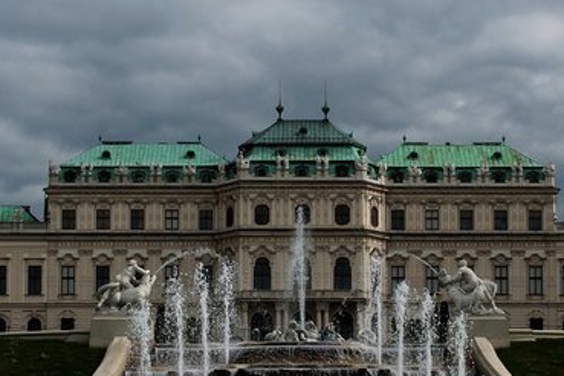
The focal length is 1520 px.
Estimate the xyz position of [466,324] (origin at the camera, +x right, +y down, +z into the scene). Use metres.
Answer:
(7.00, 5.18, 57.28)

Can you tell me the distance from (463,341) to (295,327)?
1151 centimetres

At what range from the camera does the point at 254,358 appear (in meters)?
58.3

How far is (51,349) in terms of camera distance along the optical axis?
57.7 meters

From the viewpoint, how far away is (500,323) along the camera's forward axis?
2264 inches

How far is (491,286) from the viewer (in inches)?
2312

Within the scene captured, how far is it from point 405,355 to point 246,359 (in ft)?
22.6

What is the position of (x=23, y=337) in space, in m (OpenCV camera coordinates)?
(-10.60, 6.12, 62.36)

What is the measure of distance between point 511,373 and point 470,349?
328cm

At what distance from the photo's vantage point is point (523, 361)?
181 feet

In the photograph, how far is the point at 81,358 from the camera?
55.9m

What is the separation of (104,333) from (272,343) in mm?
7139

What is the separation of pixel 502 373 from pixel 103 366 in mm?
13774

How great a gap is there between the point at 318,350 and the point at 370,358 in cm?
253

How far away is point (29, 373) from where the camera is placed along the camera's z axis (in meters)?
53.3

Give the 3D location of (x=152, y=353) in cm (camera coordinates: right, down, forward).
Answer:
(-494, 630, 5766)

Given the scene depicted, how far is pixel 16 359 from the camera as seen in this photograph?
55.2 metres

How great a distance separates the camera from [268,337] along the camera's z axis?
224ft
